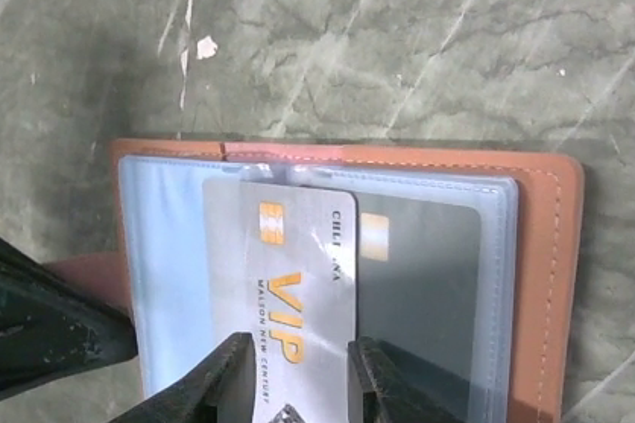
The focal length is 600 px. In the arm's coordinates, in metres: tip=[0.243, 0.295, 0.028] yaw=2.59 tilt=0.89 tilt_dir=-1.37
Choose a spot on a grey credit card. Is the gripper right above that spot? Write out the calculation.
Grey credit card: at (420, 244)
Where the gripper would land: (337, 330)
Offset right in the image: about 0.023 m
Offset up in the image: about 0.027 m
Image right, in the arm's axes = (cos(yaw), sin(yaw)) = (cos(2.59), sin(2.59)) = (-0.852, 0.524)
Image up, in the arm's axes = (-sin(yaw), cos(yaw)) = (-0.524, -0.852)
Move = offset right * image right + offset up * image up = 0.023 * (-0.852, 0.524) + 0.027 * (-0.524, -0.852) = (-0.034, -0.011) m
Goal = tip + move = (0.243, 0.295) + (-0.034, -0.011) = (0.209, 0.284) m
Length of the move = sqrt((-0.034)^2 + (-0.011)^2) = 0.036 m
Lined up (within 0.02 m)? 0.036 >= 0.02, so no
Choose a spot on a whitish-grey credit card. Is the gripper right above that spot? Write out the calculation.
Whitish-grey credit card: at (280, 241)
Where the gripper would land: (337, 330)
Offset right in the image: about -0.019 m
Offset up in the image: about 0.021 m
Image right, in the arm's axes = (cos(yaw), sin(yaw)) = (cos(2.59), sin(2.59)) = (-0.852, 0.524)
Image up, in the arm's axes = (-sin(yaw), cos(yaw)) = (-0.524, -0.852)
Move = offset right * image right + offset up * image up = -0.019 * (-0.852, 0.524) + 0.021 * (-0.524, -0.852) = (0.005, -0.028) m
Goal = tip + move = (0.243, 0.295) + (0.005, -0.028) = (0.248, 0.267) m
Length of the move = sqrt(0.005^2 + (-0.028)^2) = 0.028 m
Lined up (within 0.02 m)? 0.028 >= 0.02, so no
